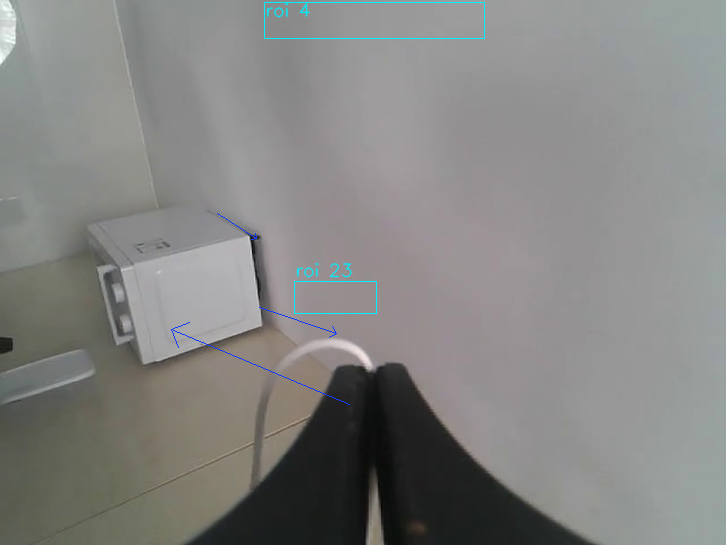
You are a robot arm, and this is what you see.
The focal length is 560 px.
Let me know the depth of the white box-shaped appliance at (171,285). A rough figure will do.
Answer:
4 ft
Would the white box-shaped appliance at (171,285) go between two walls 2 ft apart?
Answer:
Yes
